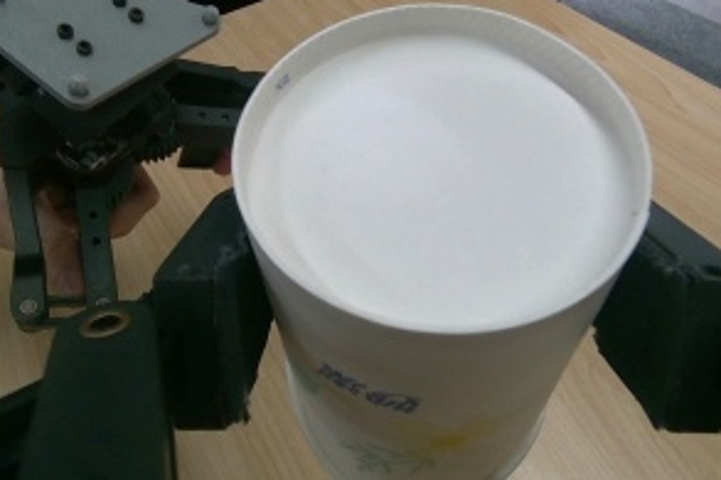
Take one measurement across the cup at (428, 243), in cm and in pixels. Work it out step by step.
Real size ~ 4.5 cm
Edge pixels: (254, 243), (636, 243)
Apparent size = 636 - 254 = 382 px
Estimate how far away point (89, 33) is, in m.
0.161
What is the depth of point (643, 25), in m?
1.585
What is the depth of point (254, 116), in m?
0.076
